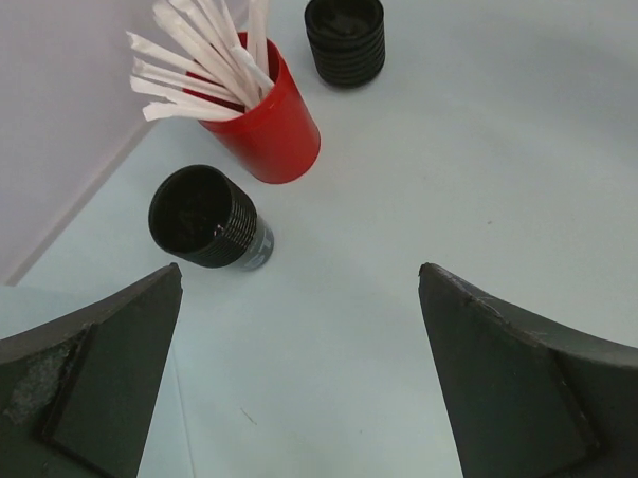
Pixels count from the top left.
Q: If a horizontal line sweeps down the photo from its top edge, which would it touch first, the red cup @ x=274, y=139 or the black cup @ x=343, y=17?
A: the black cup
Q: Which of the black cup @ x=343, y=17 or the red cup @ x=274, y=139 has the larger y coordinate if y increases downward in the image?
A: the red cup
